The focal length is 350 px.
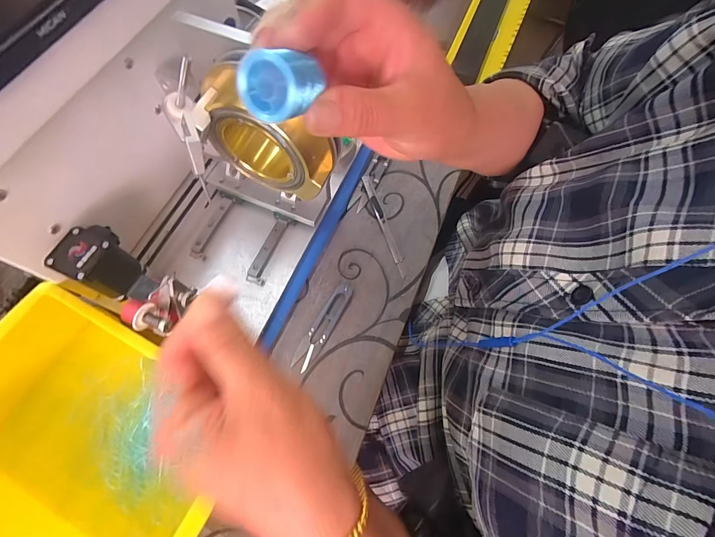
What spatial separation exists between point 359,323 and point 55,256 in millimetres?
281

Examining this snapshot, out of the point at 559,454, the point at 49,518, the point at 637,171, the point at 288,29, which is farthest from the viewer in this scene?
the point at 49,518

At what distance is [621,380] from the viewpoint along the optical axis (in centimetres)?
17.2

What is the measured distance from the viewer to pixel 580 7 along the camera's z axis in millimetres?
885

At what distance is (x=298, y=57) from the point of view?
0.492 ft

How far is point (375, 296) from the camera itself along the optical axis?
0.403 metres

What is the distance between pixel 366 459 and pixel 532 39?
4.990 ft

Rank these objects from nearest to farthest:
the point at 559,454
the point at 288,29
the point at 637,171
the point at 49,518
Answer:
the point at 288,29 → the point at 559,454 → the point at 637,171 → the point at 49,518

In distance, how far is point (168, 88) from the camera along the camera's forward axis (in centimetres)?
33.9

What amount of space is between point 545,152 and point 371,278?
21.4 cm

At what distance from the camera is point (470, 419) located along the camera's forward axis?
232mm

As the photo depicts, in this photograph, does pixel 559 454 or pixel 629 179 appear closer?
pixel 559 454

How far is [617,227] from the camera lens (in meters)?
0.204

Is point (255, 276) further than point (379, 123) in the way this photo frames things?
Yes

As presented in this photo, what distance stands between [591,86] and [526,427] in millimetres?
280

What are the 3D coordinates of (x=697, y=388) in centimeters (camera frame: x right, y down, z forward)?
(14.5, 5.1, 15.0)

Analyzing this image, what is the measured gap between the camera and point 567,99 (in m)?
0.287

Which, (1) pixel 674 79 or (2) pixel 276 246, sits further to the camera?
(2) pixel 276 246

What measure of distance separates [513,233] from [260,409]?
210 millimetres

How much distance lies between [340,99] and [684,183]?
0.623 feet

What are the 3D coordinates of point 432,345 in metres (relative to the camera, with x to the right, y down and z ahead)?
(0.075, 0.077, 0.353)

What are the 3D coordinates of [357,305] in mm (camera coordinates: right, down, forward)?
(0, 42, 397)

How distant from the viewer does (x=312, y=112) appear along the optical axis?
156 millimetres
